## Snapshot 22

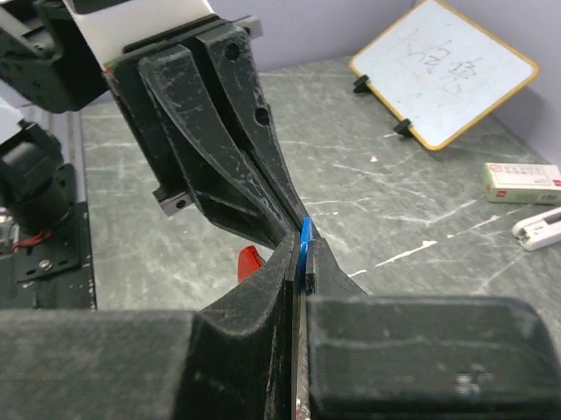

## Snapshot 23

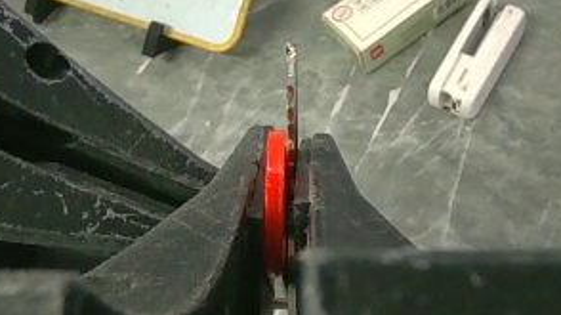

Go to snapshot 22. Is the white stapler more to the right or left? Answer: right
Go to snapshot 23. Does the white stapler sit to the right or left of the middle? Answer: right
